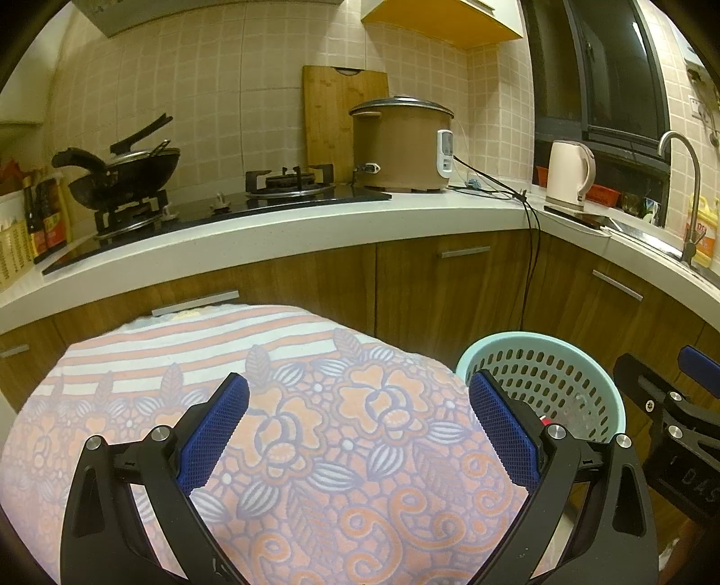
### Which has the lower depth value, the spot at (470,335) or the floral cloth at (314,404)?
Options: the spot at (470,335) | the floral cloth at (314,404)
the floral cloth at (314,404)

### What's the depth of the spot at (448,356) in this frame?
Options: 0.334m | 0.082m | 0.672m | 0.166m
0.672m

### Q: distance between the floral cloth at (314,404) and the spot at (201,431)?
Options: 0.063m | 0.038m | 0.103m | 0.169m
0.169m

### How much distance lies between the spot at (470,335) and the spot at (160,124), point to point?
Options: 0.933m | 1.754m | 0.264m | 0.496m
0.933m

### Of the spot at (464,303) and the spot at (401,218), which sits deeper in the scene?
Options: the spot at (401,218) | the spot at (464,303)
the spot at (464,303)

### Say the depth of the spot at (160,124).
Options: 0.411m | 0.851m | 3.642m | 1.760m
0.411m

